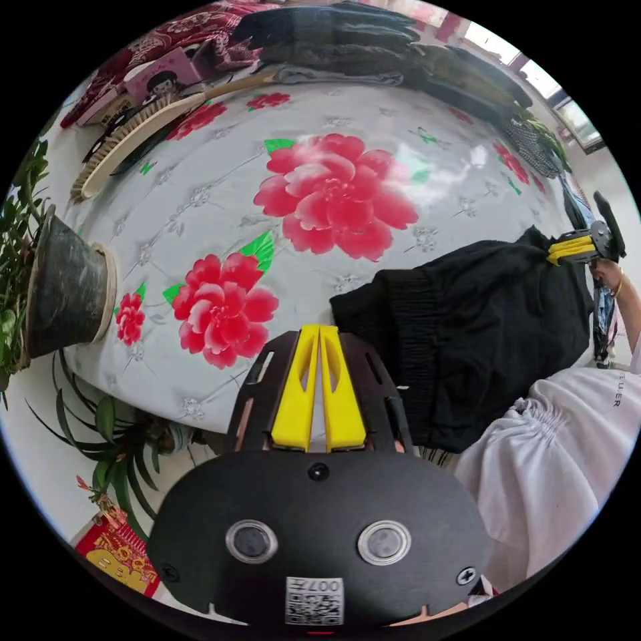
What's the distance from my viewpoint to pixel (215,270)? 0.211 meters
What's the distance from my viewpoint to pixel (203,273)? 0.210 meters
What's the distance from my viewpoint to pixel (416,238)? 0.217 meters
